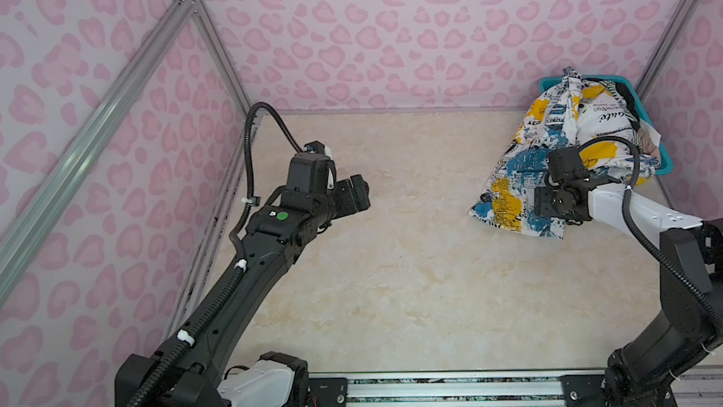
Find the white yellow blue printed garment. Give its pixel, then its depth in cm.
(570, 113), 95.5 cm
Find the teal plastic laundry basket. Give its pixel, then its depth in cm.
(544, 84), 115.9 cm
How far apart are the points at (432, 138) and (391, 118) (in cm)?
14.8
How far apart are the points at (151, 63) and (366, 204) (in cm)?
50.4
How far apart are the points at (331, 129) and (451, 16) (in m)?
0.481
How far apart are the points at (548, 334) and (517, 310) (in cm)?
7.4
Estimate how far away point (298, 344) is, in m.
0.818
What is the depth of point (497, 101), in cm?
125.1
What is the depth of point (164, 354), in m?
0.412
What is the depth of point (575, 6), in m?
1.012
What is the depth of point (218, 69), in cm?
110.0
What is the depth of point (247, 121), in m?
0.604
